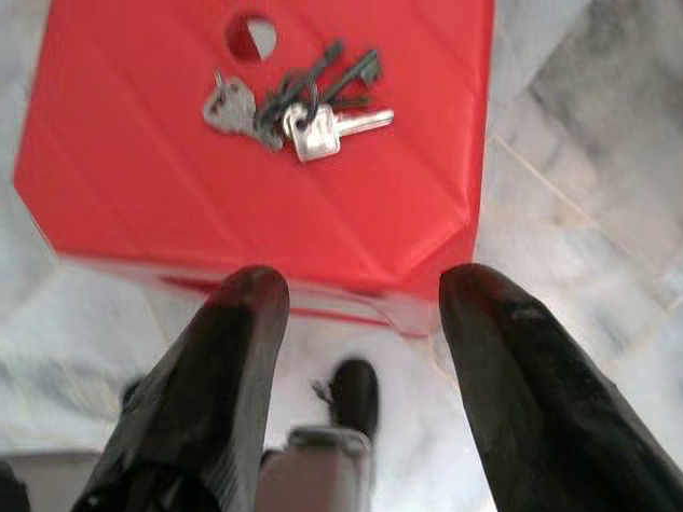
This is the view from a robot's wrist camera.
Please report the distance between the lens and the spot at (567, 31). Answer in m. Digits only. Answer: 0.656
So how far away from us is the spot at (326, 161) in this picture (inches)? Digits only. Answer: 9.0
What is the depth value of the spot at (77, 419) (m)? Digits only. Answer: 0.654
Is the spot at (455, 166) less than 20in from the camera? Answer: yes
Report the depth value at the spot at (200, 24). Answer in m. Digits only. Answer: 0.243
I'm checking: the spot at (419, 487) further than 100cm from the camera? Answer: no
